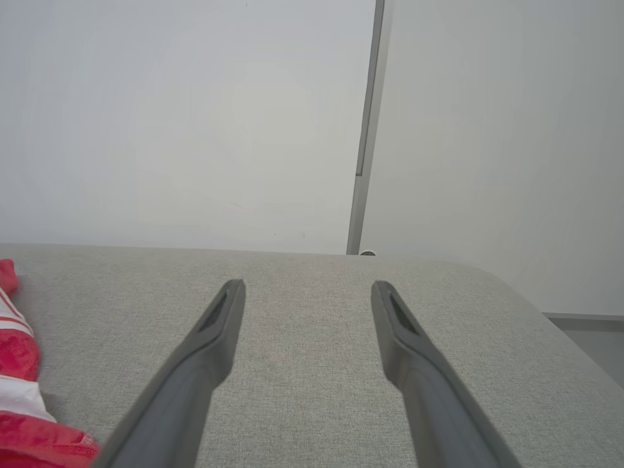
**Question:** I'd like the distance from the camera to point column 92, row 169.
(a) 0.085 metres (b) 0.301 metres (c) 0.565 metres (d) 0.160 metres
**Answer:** c

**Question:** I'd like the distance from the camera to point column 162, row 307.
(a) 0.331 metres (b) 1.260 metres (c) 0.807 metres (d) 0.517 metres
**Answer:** a

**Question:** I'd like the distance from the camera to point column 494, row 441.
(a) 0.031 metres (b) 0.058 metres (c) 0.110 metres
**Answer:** b

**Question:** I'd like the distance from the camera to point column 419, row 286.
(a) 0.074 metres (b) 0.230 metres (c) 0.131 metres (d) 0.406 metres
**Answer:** d

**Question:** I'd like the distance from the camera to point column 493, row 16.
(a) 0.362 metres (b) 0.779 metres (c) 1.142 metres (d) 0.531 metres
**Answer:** d

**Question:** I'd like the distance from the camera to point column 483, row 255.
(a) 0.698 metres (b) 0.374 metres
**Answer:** a

